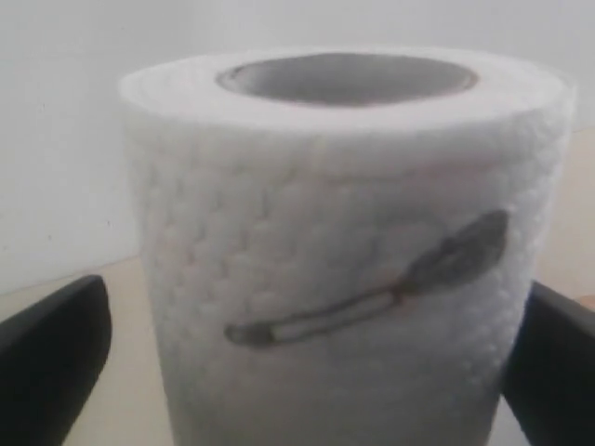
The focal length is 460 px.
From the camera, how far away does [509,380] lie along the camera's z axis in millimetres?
102

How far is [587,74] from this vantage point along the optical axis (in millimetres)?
822

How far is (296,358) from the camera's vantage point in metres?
0.07

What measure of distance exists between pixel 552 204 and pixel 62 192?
21.82 inches

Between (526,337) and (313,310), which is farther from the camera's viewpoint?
(526,337)

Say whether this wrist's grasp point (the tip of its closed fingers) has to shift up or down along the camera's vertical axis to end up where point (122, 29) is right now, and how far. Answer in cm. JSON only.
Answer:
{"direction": "up", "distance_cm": 18.0}

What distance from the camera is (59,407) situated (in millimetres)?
94

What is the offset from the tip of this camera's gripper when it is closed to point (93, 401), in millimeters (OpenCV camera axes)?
(-141, 105, 198)

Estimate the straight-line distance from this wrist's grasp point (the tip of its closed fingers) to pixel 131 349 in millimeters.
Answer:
290

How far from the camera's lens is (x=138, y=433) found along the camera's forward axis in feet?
0.96

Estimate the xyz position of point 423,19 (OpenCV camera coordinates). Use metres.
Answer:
(0.157, -0.225, 0.567)

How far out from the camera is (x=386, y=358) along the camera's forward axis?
6.7 cm

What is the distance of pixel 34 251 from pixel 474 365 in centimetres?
44.9

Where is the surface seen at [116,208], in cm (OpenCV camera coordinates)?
(-17.8, 0.6, 45.8)

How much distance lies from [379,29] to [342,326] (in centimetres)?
53.1

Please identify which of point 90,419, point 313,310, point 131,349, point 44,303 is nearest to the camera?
point 313,310

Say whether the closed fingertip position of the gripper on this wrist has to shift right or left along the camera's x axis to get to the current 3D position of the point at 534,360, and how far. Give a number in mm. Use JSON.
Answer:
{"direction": "right", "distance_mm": 48}

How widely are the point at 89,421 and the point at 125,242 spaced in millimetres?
208

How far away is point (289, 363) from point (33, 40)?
39.1 centimetres

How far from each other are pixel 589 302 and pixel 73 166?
46.1 cm

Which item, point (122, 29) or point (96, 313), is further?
point (122, 29)

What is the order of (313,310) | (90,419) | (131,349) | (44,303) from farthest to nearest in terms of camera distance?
1. (131,349)
2. (90,419)
3. (44,303)
4. (313,310)

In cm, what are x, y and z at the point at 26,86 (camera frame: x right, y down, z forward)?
(-21.8, -9.4, 37.4)

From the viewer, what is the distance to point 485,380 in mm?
82

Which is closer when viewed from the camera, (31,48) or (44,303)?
(44,303)

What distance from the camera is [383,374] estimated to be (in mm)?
69

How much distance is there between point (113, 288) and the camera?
440 millimetres
